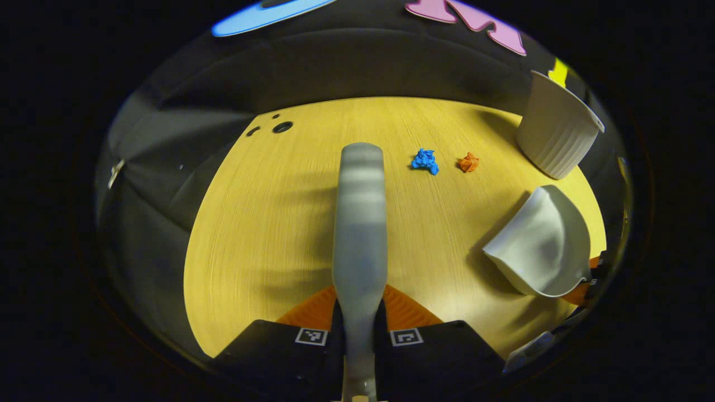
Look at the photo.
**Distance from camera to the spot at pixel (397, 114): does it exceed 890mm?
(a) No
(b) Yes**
(a)

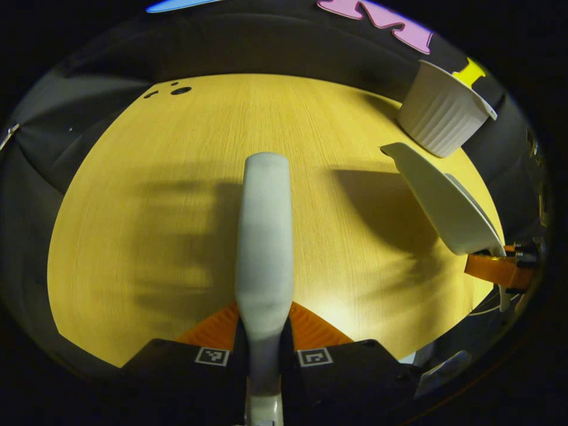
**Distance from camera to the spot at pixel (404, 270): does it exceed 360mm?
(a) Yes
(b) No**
(b)

